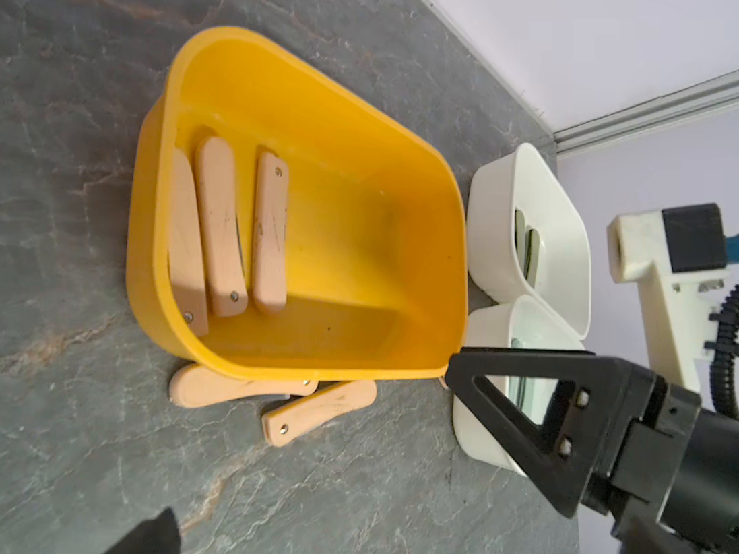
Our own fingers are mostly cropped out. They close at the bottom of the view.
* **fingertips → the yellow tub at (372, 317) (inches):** 11.1
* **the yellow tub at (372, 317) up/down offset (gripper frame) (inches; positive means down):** 4.0
